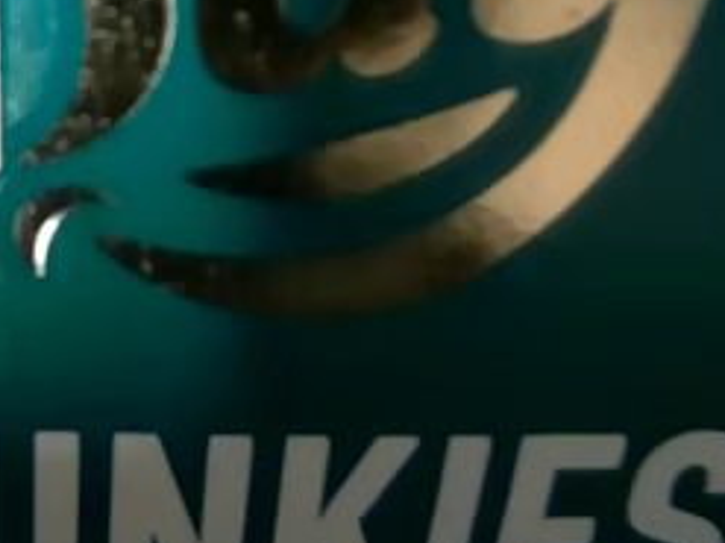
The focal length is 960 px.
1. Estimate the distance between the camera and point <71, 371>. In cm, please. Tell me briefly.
The depth at point <71, 371> is 4.7 centimetres.
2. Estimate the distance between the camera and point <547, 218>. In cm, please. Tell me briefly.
The depth at point <547, 218> is 5.0 centimetres.
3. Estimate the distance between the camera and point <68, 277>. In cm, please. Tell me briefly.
The depth at point <68, 277> is 4.5 centimetres.
